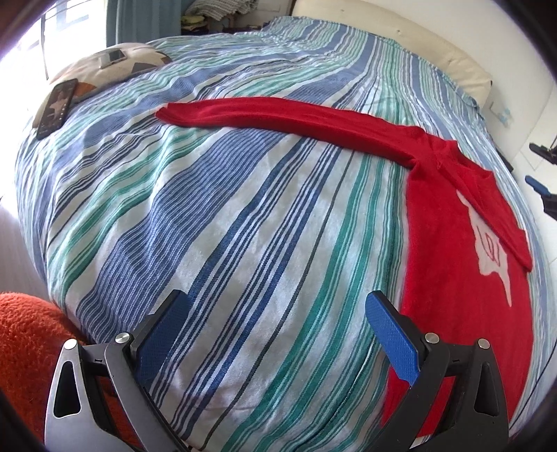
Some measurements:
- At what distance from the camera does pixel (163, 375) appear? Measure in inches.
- 3.6 in.
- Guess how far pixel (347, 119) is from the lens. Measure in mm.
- 262 mm.
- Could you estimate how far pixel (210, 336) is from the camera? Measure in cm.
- 10.8 cm.
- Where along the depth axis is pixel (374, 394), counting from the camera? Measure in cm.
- 9.8 cm.
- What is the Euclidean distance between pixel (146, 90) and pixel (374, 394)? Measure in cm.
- 47.9 cm.
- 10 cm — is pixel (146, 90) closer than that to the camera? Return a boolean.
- False
